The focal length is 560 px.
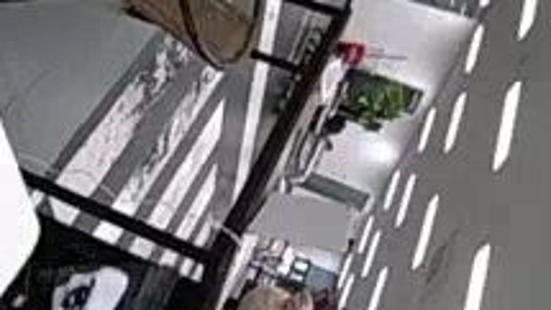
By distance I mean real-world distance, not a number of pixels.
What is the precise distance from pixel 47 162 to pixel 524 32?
6.71 m

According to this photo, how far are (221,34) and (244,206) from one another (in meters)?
0.52

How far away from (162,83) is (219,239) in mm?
2030

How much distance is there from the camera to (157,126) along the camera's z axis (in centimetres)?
337.6

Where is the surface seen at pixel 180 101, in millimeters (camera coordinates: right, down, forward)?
(-634, -356, 3653)

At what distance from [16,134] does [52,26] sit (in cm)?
40.9

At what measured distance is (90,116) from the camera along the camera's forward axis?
8.029 feet

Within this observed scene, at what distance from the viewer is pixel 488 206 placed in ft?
19.79

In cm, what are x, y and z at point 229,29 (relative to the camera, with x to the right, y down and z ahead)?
(-13.9, -36.4, 162.9)

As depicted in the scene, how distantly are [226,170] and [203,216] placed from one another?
0.62 metres

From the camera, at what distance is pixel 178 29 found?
1.45 m

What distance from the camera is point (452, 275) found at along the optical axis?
6.23 m

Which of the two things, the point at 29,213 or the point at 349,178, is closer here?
the point at 29,213

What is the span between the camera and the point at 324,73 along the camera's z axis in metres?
1.91

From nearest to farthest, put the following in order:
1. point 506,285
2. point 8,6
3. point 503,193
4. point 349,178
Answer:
point 8,6
point 506,285
point 503,193
point 349,178

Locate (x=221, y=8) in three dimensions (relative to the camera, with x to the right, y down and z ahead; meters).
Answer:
(-0.163, -0.431, 1.655)

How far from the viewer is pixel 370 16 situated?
9951mm

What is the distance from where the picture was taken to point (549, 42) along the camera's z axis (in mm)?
6299

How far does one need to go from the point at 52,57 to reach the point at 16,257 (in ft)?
4.78

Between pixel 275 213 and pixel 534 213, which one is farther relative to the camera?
pixel 534 213

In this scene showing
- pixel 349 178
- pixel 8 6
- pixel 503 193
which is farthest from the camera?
pixel 349 178

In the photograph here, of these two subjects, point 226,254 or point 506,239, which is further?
point 506,239

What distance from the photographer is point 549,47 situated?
20.406 feet
